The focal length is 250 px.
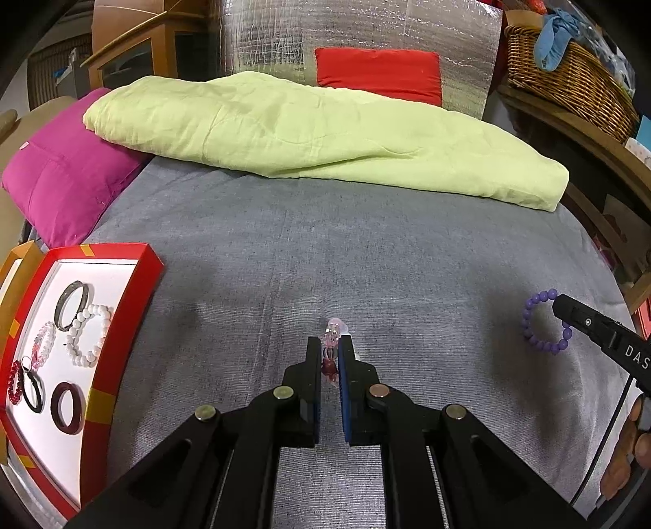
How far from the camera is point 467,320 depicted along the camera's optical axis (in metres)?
0.184

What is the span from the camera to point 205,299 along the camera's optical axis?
0.641 ft

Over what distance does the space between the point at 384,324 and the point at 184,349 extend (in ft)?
0.509

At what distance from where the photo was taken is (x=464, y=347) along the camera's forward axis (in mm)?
168

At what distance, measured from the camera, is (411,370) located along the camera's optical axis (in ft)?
0.521

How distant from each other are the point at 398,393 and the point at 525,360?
17.1 cm

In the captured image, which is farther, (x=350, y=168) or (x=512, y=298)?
(x=350, y=168)

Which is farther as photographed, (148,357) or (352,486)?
(148,357)

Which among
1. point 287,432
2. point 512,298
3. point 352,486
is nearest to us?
point 287,432

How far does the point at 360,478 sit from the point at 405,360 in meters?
0.087

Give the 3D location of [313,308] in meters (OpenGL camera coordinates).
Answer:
(-0.009, -0.022, -0.192)

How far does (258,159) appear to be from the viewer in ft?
0.971

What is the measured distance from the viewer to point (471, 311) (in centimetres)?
19.0

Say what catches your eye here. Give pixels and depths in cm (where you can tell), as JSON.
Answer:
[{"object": "pale pink beaded bracelet", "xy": [333, 332]}, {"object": "magenta pillow", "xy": [68, 179]}, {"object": "light green quilt", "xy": [325, 138], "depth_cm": 29.7}, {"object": "white bead bracelet", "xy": [87, 335]}, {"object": "grey bedspread", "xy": [366, 252], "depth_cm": 23.2}, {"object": "grey bangle", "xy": [72, 304]}]

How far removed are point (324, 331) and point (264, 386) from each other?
0.059 meters

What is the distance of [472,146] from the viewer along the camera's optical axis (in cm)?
30.9

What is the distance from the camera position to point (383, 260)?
0.227 meters

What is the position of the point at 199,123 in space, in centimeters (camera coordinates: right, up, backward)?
(-17.1, 21.4, -26.2)
